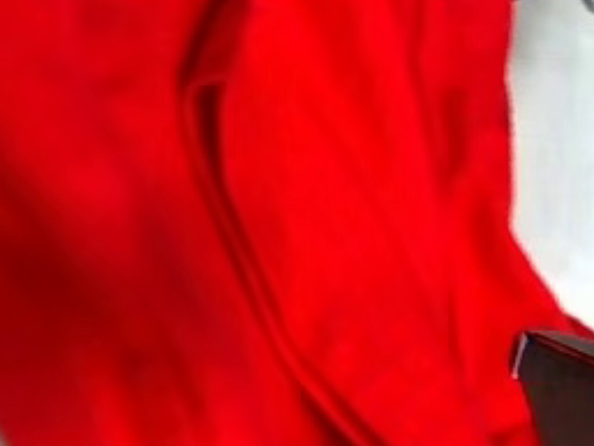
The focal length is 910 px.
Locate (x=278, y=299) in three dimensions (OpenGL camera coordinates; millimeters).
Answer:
(-4, -13, -152)

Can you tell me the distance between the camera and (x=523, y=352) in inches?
4.46

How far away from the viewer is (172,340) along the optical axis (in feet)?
0.439

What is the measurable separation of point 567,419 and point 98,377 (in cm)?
6.1

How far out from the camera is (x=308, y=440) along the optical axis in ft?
0.529

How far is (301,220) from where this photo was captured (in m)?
0.157

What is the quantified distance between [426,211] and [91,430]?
8.8cm

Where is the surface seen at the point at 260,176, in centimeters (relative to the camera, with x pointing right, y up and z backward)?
(-0.6, 0.7, -14.8)

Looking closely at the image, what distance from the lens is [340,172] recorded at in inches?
6.47

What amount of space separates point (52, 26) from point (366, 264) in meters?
0.078

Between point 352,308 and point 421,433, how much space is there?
0.029 m

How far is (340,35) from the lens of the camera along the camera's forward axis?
0.161 m

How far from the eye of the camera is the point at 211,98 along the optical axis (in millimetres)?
142

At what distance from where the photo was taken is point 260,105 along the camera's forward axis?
14.7cm

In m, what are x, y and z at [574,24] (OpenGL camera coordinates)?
(0.117, 0.085, -0.416)

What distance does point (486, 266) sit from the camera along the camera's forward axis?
0.218 meters
